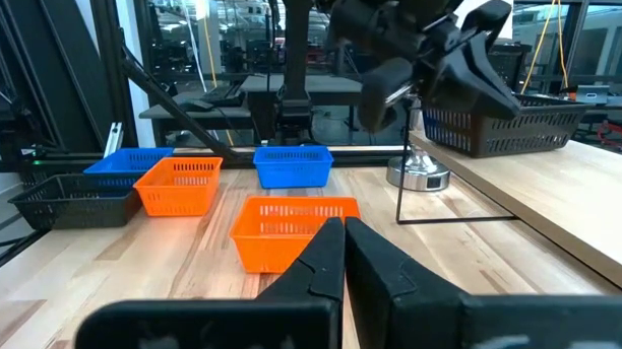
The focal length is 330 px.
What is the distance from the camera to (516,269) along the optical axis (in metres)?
0.402

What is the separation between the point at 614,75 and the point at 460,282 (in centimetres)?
437.3

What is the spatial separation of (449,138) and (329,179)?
1.157 ft

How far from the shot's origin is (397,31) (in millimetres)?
336

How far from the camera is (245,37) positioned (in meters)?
3.008

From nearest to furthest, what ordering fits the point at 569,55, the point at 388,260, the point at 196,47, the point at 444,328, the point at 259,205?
the point at 444,328
the point at 388,260
the point at 259,205
the point at 196,47
the point at 569,55

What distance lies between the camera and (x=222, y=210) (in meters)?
0.552

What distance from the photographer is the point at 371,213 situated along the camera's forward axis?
1.800 feet

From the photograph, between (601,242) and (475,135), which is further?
(475,135)

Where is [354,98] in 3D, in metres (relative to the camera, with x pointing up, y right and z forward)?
(0.263, 0.151, 1.155)

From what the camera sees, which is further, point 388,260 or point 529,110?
point 529,110

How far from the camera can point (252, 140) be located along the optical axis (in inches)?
44.42

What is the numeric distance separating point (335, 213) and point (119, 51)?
0.528m

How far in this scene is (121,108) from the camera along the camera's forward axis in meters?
0.680

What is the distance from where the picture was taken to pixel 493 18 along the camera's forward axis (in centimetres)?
32.2

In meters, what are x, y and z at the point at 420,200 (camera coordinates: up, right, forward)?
(-0.047, 0.197, 0.595)

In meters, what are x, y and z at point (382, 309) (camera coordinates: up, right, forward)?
(-0.027, 0.014, 0.064)

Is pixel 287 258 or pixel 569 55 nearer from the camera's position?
pixel 287 258

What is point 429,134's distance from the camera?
409 mm

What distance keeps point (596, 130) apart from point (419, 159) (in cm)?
420.0

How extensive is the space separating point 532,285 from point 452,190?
0.282 metres

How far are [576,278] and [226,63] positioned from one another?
10.177 ft

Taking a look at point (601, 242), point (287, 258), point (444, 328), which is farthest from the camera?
point (287, 258)
